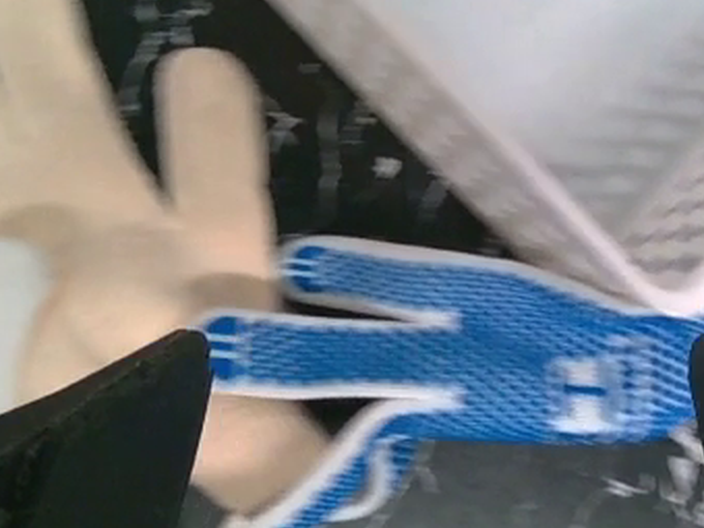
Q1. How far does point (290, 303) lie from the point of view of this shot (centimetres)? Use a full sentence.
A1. The estimated depth of point (290, 303) from the camera is 28cm.

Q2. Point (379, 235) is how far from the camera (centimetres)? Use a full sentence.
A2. The distance from the camera to point (379, 235) is 29cm.

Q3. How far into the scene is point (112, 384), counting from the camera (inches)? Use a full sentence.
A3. Along the camera's viewing axis, point (112, 384) is 5in out.

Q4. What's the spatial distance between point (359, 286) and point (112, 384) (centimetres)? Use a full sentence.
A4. Measured point to point, point (359, 286) and point (112, 384) are 16cm apart.

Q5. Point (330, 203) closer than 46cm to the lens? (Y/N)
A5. Y

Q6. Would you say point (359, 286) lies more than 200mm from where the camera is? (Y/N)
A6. Y

